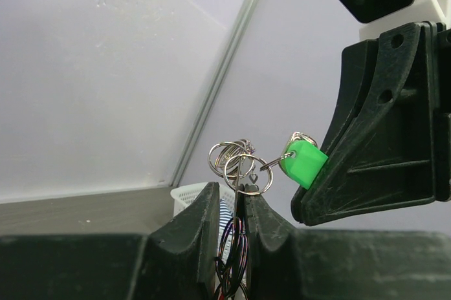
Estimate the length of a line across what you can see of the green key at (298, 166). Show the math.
Real span ≈ 2.2 cm
Opposite edges: (291, 178), (312, 144)
Span in pixels = √((312 − 291)² + (178 − 144)²) = 40 px
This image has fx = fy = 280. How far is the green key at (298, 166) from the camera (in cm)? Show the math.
Distance from the camera = focal length × real span / span in pixels = 280 × 2.2 / 40 = 15.4 cm
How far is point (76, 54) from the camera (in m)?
0.595
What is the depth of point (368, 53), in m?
0.171
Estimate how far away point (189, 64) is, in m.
0.854
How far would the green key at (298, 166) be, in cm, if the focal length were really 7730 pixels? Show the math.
Distance from the camera = focal length × real span / span in pixels = 7730 × 2.2 / 40 = 425.1 cm
